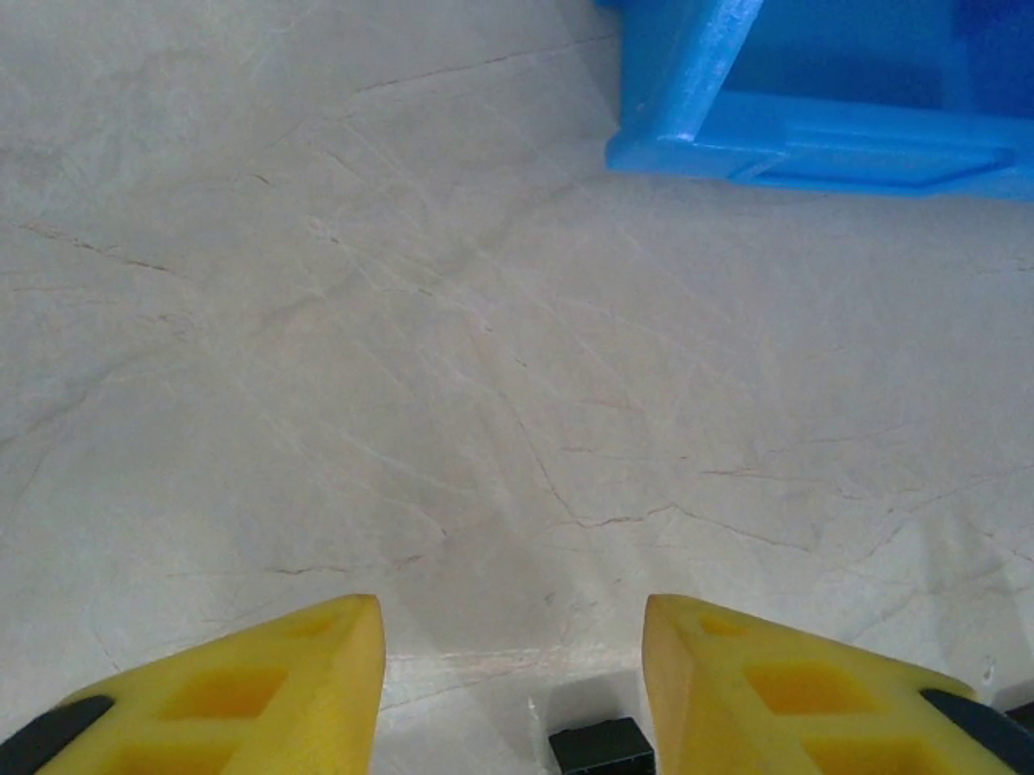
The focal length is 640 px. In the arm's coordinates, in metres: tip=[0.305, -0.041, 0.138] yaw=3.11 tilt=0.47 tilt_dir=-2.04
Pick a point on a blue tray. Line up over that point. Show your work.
Blue tray: at (928, 121)
Where the gripper would land: (433, 486)
Gap right in the picture ≈ 0.131 m
Gap up in the picture ≈ 0.106 m
Picture right, in the arm's axes = (cos(yaw), sin(yaw)) = (cos(3.11), sin(3.11)) = (-1.000, 0.032)
Picture up, in the arm's axes = (-sin(yaw), cos(yaw)) = (-0.032, -1.000)
Move = gap right × picture right + gap up × picture up = 0.131 × (-1.000, 0.032) + 0.106 × (-0.032, -1.000) = (-0.134, -0.102) m
Target = tip + move = (0.305, -0.041) + (-0.134, -0.102) = (0.171, -0.143) m
Length of the move = √((-0.134)² + (-0.102)²) = 0.168 m
Already lined up (within 0.02 m)? 0.168 ≥ 0.02, so no
